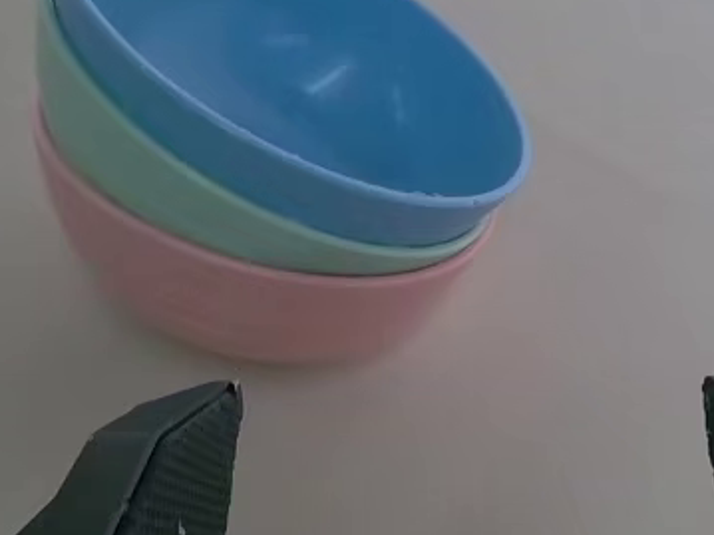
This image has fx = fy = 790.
Point (178, 100) or point (325, 132): which one is nearer the camera?
a: point (178, 100) b: point (325, 132)
a: point (178, 100)
Depth to the green bowl near (160, 187), please.
a: 187 millimetres b: 110 millimetres
a: 187 millimetres
which one is more distant point (66, 32) or point (134, 530)
a: point (66, 32) b: point (134, 530)
a: point (66, 32)
how much behind point (267, 279) is point (368, 426)
a: 47 millimetres b: 183 millimetres c: 23 millimetres d: 92 millimetres
a: 47 millimetres
Looking from the camera, how much further away is point (297, 50) than the pink bowl near (233, 291)?
a: 47 millimetres b: 27 millimetres c: 16 millimetres d: 80 millimetres
d: 80 millimetres
Estimate, in the real 3D scene, the distance from point (368, 426) to the pink bowl near (233, 291).
a: 15 millimetres b: 25 millimetres c: 42 millimetres d: 70 millimetres
d: 70 millimetres
how far apart the green bowl near (160, 187) and point (325, 132)
a: 63 millimetres b: 103 millimetres c: 168 millimetres
b: 103 millimetres
